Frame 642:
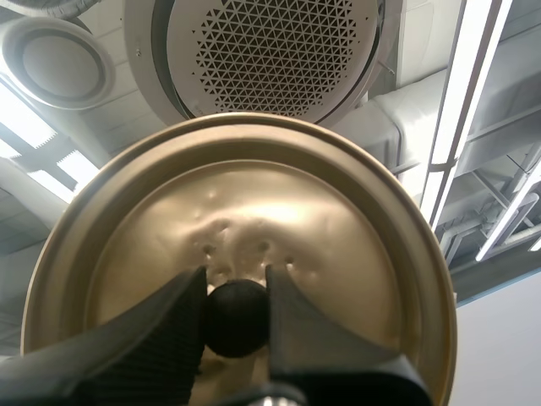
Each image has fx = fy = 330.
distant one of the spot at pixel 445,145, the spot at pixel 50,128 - The spot at pixel 445,145.
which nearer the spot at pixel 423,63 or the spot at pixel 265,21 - The spot at pixel 265,21.
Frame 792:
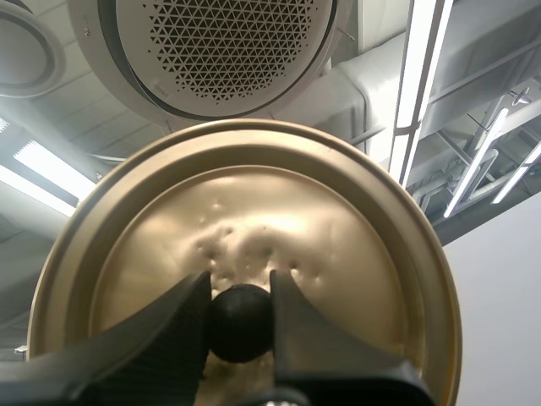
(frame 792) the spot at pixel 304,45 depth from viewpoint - 1.44 m.
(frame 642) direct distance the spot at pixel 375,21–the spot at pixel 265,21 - 0.47 m.
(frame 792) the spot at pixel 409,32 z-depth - 1.70 m.
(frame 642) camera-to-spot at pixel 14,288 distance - 2.35 m.
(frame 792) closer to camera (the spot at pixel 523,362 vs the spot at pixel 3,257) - The spot at pixel 523,362.
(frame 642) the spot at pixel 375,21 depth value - 1.30 m.
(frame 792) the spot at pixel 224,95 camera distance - 1.46 m.
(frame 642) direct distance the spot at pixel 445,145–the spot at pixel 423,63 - 0.61 m.
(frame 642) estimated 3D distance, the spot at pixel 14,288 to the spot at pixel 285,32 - 2.57 m.
